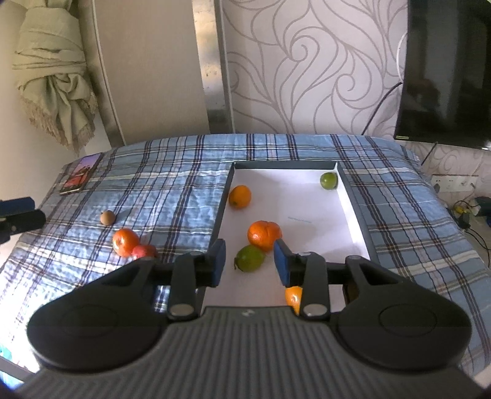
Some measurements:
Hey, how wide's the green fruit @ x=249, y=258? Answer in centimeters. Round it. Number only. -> 3
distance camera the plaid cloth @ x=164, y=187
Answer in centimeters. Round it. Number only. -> 39
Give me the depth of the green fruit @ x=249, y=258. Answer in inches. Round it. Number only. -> 9
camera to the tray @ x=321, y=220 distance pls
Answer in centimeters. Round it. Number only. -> 30
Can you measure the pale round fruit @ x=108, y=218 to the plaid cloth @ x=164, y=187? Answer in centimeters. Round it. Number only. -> 12
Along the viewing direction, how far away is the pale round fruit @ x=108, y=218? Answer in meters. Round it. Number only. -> 0.31
